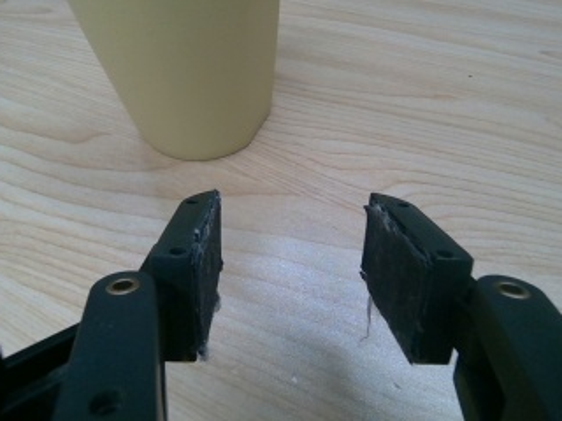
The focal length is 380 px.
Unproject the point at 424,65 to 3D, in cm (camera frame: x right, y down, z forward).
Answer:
(8.4, -8.5, 22.7)

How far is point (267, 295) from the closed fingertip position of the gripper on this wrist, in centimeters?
4.2

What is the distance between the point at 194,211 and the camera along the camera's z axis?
93 millimetres

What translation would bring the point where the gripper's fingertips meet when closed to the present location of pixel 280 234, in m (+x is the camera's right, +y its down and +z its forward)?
(-0.004, 0.003, 0.048)

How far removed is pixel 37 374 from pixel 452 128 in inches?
7.73

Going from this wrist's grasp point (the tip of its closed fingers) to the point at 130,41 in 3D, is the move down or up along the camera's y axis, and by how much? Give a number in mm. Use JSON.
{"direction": "up", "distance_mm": 65}

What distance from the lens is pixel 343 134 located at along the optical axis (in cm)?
19.4

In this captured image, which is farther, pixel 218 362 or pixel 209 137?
pixel 209 137

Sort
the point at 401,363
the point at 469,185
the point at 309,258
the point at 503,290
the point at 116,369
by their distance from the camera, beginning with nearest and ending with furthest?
the point at 116,369 → the point at 503,290 → the point at 401,363 → the point at 309,258 → the point at 469,185

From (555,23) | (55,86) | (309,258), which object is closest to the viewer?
(309,258)

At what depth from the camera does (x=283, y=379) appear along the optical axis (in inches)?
4.99

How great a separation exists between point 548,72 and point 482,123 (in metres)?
0.06

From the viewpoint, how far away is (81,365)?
0.05 metres

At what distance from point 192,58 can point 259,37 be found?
3.0 cm

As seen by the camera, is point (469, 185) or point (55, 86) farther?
point (55, 86)

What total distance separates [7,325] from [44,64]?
0.593ft

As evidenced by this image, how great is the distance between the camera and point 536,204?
16.7cm

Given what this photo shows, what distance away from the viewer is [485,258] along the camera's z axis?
0.15 m

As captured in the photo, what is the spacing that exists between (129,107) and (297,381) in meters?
0.13

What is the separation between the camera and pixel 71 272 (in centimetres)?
15.1

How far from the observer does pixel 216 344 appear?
0.13 m

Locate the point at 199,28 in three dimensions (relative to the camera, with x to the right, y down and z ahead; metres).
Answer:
(-0.028, -0.061, 0.127)

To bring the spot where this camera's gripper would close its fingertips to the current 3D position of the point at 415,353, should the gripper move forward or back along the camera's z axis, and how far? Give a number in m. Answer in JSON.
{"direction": "back", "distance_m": 0.033}

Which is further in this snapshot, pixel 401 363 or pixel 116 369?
pixel 401 363

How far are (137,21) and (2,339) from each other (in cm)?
12.4

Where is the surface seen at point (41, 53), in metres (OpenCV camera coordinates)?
(-0.162, -0.106, 0.249)

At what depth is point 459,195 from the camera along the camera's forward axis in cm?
17.0
